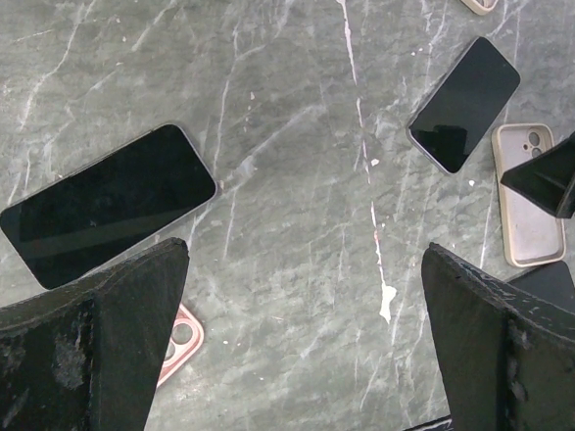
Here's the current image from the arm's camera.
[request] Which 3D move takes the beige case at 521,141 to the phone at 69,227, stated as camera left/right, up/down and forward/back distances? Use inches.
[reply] 16.1 left, then 3.3 down, then 5.9 back
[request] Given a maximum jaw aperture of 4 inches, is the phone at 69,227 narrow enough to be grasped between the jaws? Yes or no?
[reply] yes
